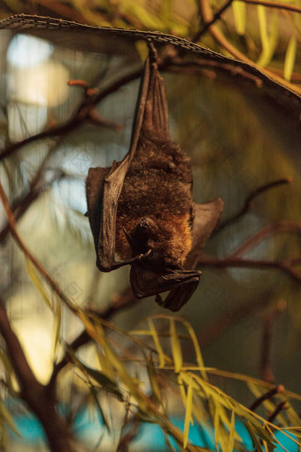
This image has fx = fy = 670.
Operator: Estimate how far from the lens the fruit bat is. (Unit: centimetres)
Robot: Around 72.0 cm
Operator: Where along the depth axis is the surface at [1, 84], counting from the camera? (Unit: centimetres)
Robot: Around 84.8 cm
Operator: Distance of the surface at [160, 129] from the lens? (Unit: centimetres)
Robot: Around 80.1 cm
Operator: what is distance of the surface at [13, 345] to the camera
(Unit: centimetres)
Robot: Around 78.0 cm
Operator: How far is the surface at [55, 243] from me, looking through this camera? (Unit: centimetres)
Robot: Around 91.0 cm
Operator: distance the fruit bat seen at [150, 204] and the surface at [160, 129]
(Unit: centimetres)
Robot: Around 12.2 cm
